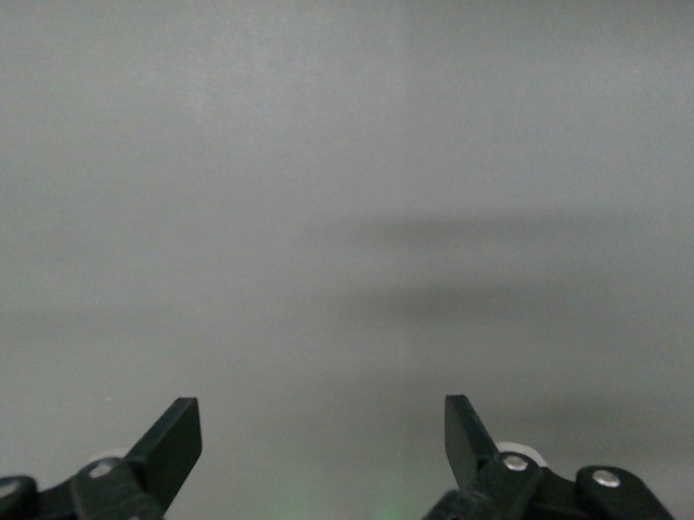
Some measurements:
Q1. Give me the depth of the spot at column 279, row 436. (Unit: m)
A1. Around 0.557 meters

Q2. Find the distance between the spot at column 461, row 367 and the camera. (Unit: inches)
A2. Around 20.6 inches

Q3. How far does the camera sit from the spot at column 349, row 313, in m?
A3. Around 0.503 meters

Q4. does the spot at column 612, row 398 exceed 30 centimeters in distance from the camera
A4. Yes

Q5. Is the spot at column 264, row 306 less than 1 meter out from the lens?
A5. Yes

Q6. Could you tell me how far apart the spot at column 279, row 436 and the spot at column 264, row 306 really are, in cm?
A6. Around 18.8 centimeters

